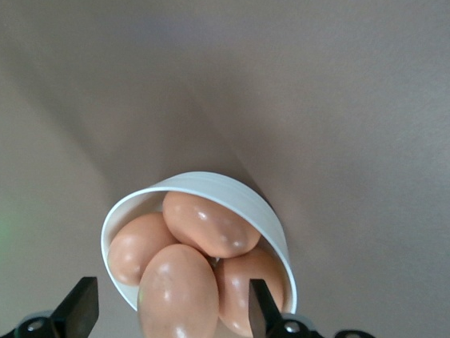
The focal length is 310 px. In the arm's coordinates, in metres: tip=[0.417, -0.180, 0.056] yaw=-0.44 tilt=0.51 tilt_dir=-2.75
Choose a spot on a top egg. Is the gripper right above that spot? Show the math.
Top egg: at (179, 299)
Where the gripper would land: (175, 289)
Error right in the image ≈ 0.006 m
Error up in the image ≈ 0.005 m (measured parallel to the ground, though from here the point appears below the landing spot)
Image right, in the arm's axes = (cos(yaw), sin(yaw)) = (cos(-0.44), sin(-0.44)) = (0.905, -0.426)
Image up, in the arm's axes = (-sin(yaw), cos(yaw)) = (0.426, 0.905)
Move = error right × image right + error up × image up = 0.006 × (0.905, -0.426) + 0.005 × (0.426, 0.905) = (0.008, 0.002) m
New position = tip + move = (0.417, -0.180) + (0.008, 0.002) = (0.425, -0.178) m
Length of the move = √(0.008² + 0.002²) = 0.008 m
Lined up (within 0.02 m)? 0.008 < 0.02, so yes
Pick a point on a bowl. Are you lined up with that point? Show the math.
Bowl: at (202, 184)
Where the gripper would land: (175, 289)
Error right in the image ≈ 0.004 m
Error up in the image ≈ 0.047 m
Image right, in the arm's axes = (cos(yaw), sin(yaw)) = (cos(-0.44), sin(-0.44)) = (0.905, -0.426)
Image up, in the arm's axes = (-sin(yaw), cos(yaw)) = (0.426, 0.905)
Move = error right × image right + error up × image up = 0.004 × (0.905, -0.426) + 0.047 × (0.426, 0.905) = (0.024, 0.041) m
New position = tip + move = (0.417, -0.180) + (0.024, 0.041) = (0.441, -0.139) m
Length of the move = √(0.024² + 0.041²) = 0.048 m
Lined up (within 0.02 m)? 0.048 ≥ 0.02, so no
